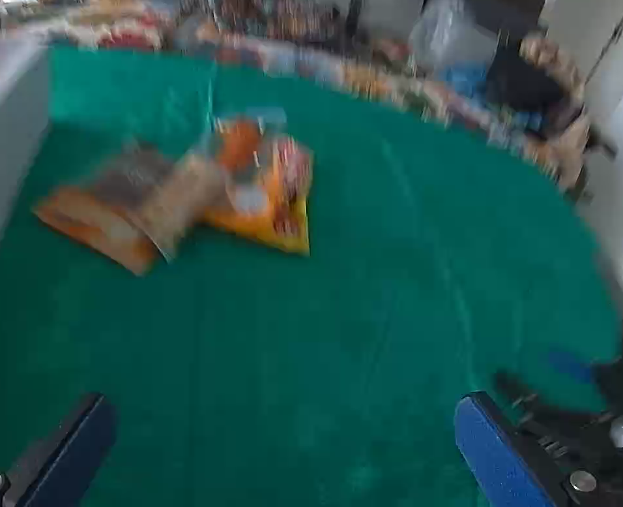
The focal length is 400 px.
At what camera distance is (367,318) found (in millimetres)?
319

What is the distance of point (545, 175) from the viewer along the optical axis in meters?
0.79

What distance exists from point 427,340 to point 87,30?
36.37 inches

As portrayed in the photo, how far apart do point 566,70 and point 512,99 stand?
0.34 meters

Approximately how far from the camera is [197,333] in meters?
0.26

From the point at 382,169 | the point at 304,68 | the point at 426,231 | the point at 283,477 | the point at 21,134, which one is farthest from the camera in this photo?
the point at 304,68

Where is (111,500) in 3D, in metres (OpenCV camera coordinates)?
(-0.105, 0.131, 0.165)

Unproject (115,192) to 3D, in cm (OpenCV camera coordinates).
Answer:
(-16.0, -5.2, 29.9)

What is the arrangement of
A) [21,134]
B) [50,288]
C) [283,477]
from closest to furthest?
[283,477] → [50,288] → [21,134]

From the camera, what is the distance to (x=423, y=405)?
27.8 centimetres

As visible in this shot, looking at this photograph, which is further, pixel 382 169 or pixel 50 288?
pixel 382 169

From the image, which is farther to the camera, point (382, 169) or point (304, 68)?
point (304, 68)

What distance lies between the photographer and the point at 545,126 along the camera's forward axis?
124.5 centimetres

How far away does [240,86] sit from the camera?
52.9cm

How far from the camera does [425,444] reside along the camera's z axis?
0.26 metres

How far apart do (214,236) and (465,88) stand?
1253mm

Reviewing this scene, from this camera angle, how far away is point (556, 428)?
223mm

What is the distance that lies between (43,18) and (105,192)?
2.793 ft

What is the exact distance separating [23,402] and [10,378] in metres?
0.02

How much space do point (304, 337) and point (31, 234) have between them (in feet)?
0.74

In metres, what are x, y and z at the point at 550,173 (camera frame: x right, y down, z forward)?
(0.828, -0.283, 1.191)

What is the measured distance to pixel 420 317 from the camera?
33.9 cm

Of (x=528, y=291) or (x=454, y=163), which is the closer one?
(x=528, y=291)
